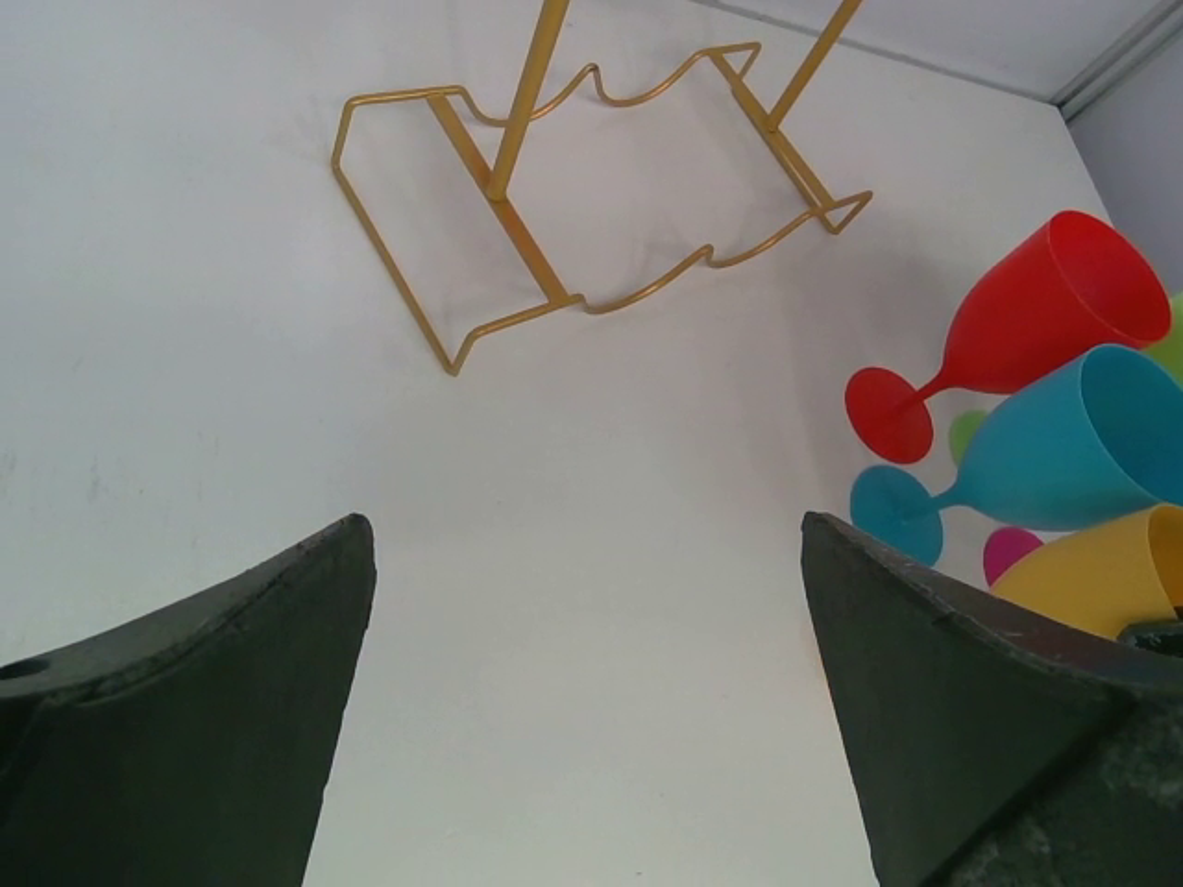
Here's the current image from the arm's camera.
Query: Which way should the gripper drift, right or left, to bump into the red disc?
Result: Right
Query: If the items were numbered upward starting from the bottom of the picture, which of the yellow cup or the red disc gets the smaller number?
Result: The yellow cup
Query: Sweeping upward from the bottom border of the picture, would the yellow cup be reached after the red disc?
Result: No
